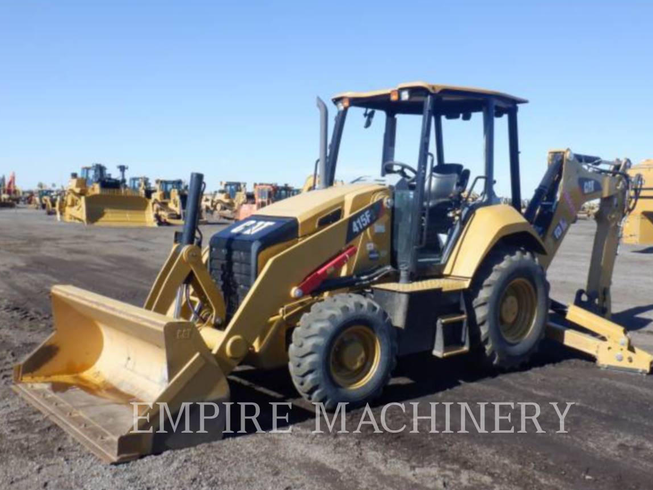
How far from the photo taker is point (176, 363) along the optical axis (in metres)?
4.49

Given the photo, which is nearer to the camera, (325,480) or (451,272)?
(325,480)

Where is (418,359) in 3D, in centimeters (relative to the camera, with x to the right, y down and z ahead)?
(97, 120, 705)

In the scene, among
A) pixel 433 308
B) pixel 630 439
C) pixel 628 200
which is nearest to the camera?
pixel 630 439

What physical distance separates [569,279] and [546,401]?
921 centimetres

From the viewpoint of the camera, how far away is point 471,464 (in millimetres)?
4383

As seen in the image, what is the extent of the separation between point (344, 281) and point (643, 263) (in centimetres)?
1509

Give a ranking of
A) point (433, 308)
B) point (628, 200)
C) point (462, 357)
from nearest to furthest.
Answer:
1. point (433, 308)
2. point (462, 357)
3. point (628, 200)

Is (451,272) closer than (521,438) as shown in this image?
No

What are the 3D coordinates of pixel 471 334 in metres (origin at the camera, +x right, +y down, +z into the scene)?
(1.36, 0.84, 6.30)

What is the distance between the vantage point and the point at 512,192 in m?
7.36

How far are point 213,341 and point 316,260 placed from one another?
106cm

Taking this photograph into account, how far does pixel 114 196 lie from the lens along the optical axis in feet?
103

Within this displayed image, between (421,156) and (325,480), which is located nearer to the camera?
(325,480)

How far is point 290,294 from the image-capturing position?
211 inches

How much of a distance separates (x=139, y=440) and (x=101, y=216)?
28.1 meters

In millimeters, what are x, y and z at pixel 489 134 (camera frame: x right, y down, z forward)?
(1605, -1085, 6674)

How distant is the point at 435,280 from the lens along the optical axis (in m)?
6.14

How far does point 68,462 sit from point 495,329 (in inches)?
151

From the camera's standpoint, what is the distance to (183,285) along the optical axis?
221 inches

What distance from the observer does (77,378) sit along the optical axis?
573cm

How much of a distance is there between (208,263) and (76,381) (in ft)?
4.81

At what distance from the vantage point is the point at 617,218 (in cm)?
835
